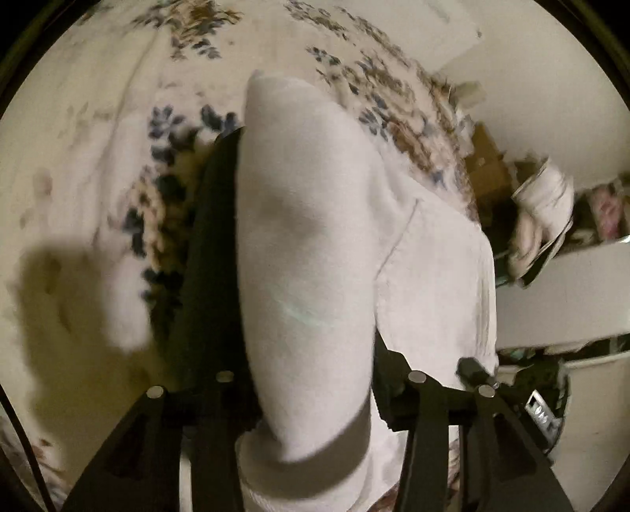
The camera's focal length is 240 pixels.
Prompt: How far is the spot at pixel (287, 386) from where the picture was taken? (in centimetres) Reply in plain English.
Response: The spot at pixel (287, 386) has a depth from the camera of 6.8cm.

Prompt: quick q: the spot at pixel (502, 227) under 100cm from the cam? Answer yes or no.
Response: No.

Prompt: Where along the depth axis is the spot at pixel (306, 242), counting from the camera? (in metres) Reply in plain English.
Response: The distance from the camera to the spot at pixel (306, 242) is 0.071m.

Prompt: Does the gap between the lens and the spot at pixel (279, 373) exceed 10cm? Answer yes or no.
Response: No.

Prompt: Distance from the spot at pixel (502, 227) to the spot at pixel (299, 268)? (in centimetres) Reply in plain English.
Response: The distance separating the spot at pixel (299, 268) and the spot at pixel (502, 227) is roughly 166.0cm.

